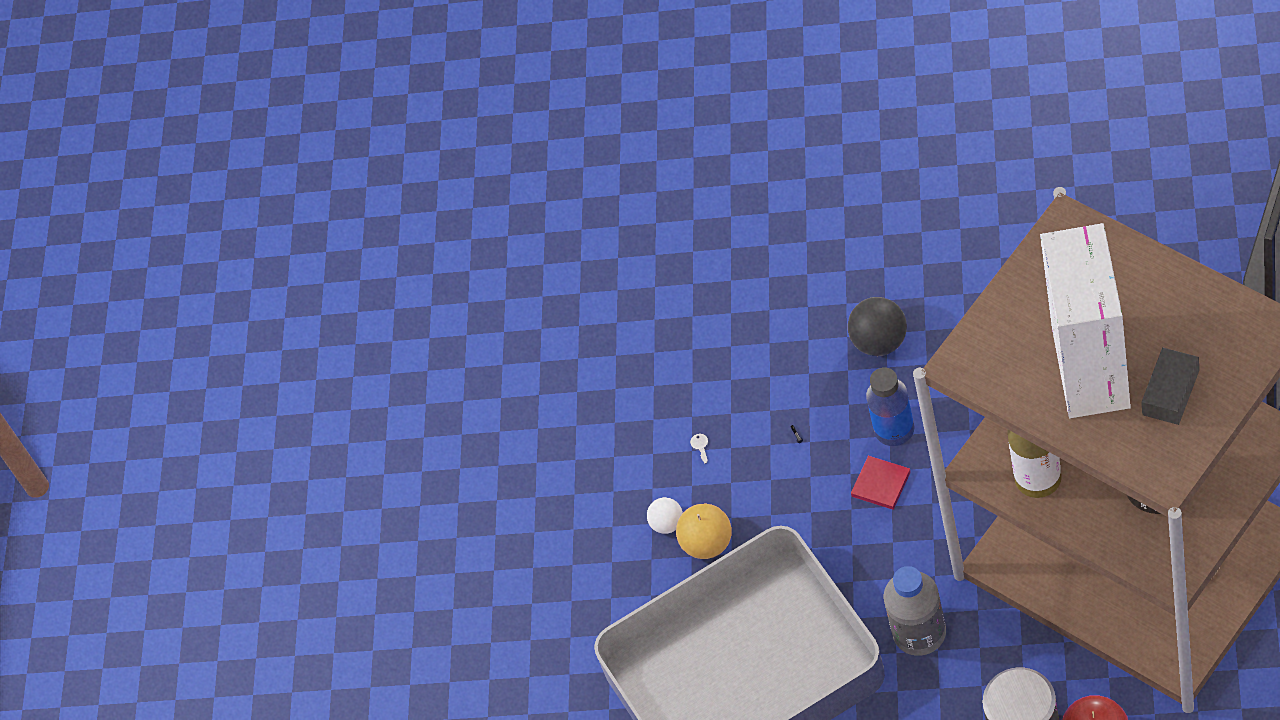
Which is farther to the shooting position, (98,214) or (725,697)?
(98,214)

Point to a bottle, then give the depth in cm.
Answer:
(889,408), 343.5 cm

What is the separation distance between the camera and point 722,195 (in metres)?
3.716

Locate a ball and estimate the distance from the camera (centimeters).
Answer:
(664, 515), 346.5 centimeters

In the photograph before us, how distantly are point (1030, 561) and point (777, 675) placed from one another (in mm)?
298

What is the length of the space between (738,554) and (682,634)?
107 millimetres

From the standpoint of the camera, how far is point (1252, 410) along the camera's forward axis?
2.967 meters

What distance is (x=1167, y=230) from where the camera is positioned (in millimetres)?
3583

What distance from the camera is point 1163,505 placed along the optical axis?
2922 millimetres

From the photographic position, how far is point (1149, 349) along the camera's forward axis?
3.010 metres

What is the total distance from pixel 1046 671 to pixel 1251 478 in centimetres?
33.0

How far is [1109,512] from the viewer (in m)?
3.161

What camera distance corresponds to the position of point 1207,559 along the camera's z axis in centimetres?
311.5

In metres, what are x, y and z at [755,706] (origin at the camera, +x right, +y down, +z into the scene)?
(0.123, 0.370, 3.365)

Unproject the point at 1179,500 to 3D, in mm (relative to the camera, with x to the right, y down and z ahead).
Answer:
(500, 130, 2922)

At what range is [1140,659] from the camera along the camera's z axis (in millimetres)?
3299

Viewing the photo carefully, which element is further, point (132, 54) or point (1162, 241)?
point (132, 54)

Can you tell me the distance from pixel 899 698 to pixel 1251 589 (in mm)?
388
